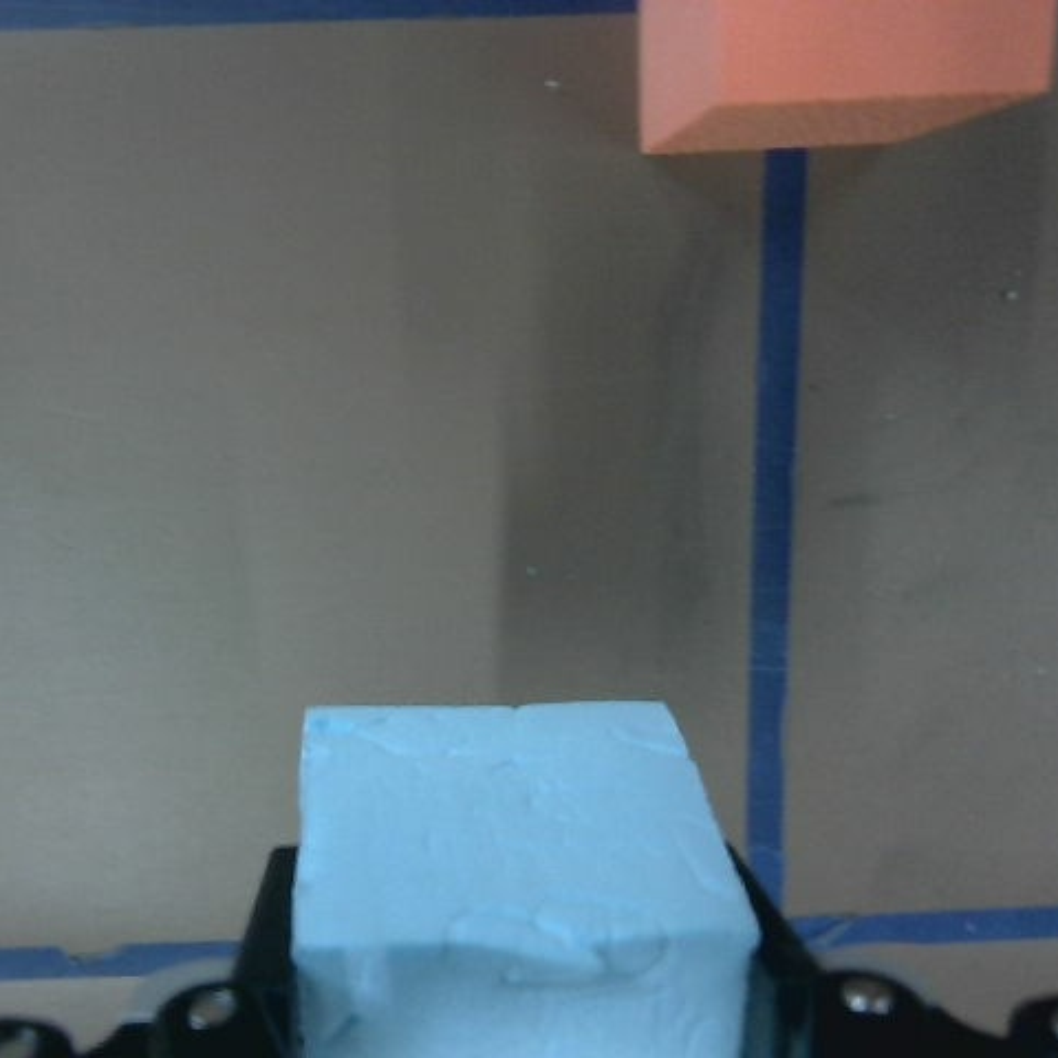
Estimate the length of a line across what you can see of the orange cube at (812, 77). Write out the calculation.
True size ≈ 8.1 cm
Edge pixels: (638, 77), (1052, 77)
Size in pixels = 1052 - 638 = 414 px
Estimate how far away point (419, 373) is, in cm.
24.1
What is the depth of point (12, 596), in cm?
25.0
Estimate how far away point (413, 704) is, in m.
0.26
